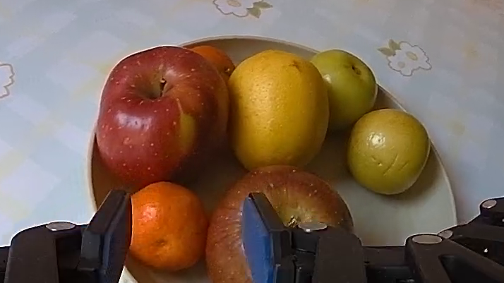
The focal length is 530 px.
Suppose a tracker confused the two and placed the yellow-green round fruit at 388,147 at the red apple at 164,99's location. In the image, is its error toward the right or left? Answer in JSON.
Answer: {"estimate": "left"}
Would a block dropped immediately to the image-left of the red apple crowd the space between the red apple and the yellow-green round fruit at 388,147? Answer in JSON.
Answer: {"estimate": "no"}
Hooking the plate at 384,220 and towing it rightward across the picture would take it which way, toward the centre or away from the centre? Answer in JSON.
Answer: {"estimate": "away from the centre"}
